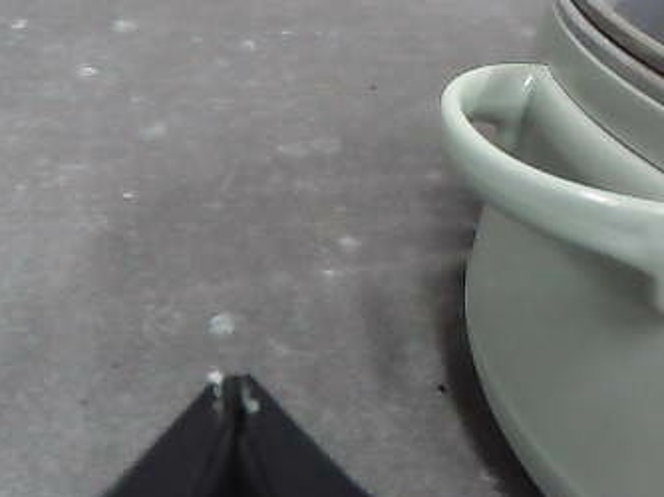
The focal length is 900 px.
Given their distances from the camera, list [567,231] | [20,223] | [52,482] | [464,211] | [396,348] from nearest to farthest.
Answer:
[567,231] → [52,482] → [396,348] → [20,223] → [464,211]

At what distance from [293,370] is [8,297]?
0.366 ft

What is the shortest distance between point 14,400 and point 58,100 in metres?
0.22

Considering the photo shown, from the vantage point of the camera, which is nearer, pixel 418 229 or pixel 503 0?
pixel 418 229

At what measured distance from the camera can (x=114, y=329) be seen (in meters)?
0.32

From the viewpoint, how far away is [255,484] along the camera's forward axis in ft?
0.33

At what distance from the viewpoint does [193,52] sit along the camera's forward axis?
532 mm

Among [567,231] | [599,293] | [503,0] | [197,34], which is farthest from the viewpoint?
[503,0]

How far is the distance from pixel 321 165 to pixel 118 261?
0.12 m

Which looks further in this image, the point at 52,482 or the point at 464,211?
the point at 464,211

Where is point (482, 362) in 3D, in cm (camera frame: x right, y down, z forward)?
(4.4, 3.4, 27.8)

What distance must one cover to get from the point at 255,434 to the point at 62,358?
21.5cm

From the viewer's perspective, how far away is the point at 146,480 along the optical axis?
0.318ft

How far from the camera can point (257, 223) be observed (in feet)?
1.27

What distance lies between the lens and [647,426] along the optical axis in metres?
0.21

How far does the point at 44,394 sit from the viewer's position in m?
0.29

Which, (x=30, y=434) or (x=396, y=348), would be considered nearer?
(x=30, y=434)

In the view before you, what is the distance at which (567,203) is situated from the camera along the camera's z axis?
18.3cm

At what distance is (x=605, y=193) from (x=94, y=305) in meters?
0.21

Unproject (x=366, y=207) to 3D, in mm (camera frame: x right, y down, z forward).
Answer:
(15, -18, 405)

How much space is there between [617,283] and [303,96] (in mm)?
312

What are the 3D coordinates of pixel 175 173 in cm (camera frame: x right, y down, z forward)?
(-7.2, -3.5, 41.4)

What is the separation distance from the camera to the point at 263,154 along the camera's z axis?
0.44 metres
